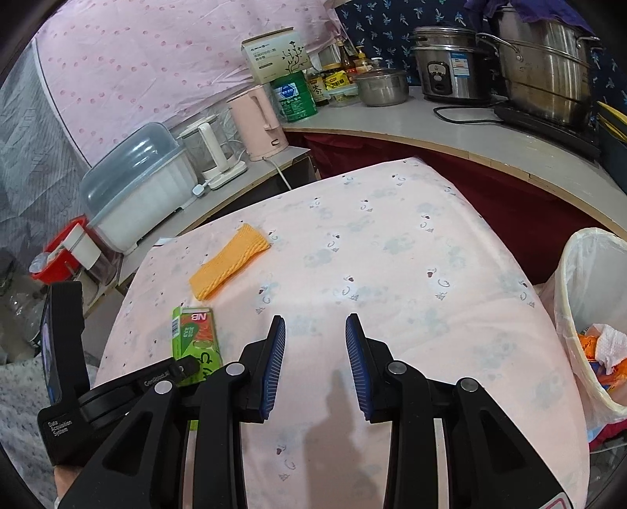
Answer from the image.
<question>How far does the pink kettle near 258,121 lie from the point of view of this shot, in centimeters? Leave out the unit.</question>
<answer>65.4</answer>
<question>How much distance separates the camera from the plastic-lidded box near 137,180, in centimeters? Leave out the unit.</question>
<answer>52.4</answer>
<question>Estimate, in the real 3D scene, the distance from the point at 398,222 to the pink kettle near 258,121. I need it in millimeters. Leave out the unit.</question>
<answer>603</answer>
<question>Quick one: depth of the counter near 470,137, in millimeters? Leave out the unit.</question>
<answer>351</answer>
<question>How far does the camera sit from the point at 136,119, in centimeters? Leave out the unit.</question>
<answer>56.8</answer>
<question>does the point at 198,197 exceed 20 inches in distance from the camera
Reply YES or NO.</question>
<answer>YES.</answer>
